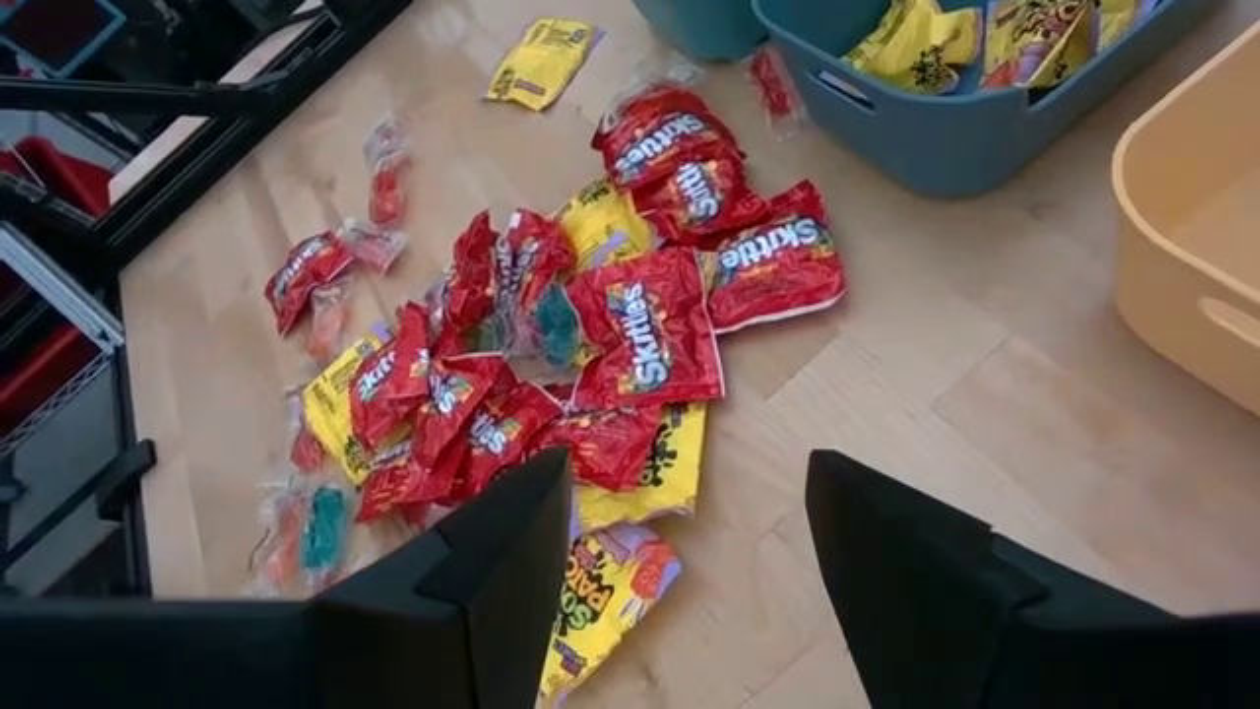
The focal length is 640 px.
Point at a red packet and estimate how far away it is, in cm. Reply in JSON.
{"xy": [780, 266], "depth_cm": 31.0}
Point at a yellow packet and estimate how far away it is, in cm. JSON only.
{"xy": [540, 65], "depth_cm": 47.1}
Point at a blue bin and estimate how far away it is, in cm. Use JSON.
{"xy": [951, 144], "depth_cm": 25.5}
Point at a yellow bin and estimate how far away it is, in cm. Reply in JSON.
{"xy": [1188, 150], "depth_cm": 21.8}
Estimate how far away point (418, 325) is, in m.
0.373
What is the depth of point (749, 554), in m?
0.269
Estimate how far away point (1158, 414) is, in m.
0.231
